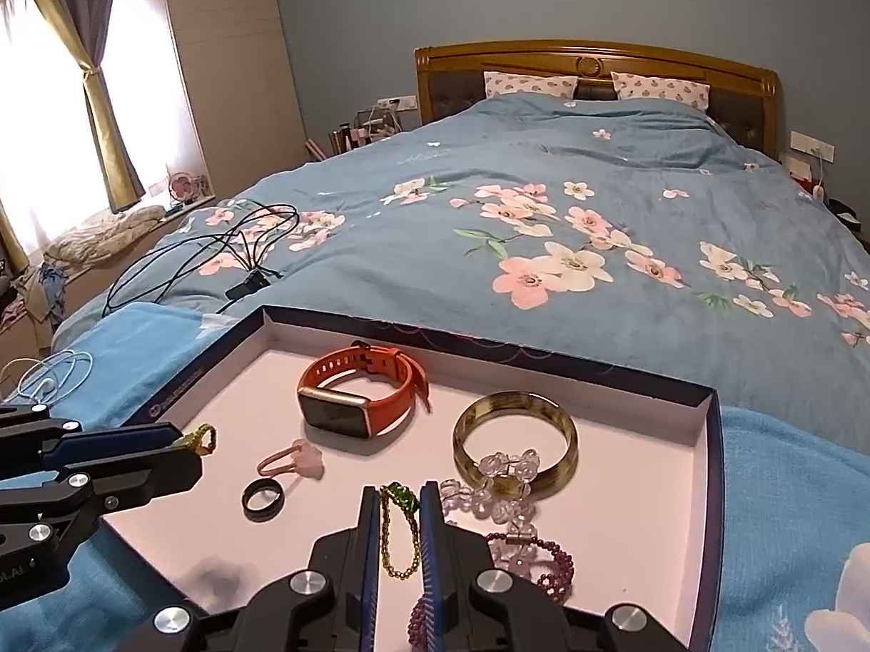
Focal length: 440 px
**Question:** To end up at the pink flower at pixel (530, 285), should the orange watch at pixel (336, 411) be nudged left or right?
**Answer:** right

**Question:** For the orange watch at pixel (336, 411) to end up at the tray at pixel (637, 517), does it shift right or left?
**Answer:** right

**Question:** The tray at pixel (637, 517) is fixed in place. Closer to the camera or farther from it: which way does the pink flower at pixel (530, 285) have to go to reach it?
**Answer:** closer

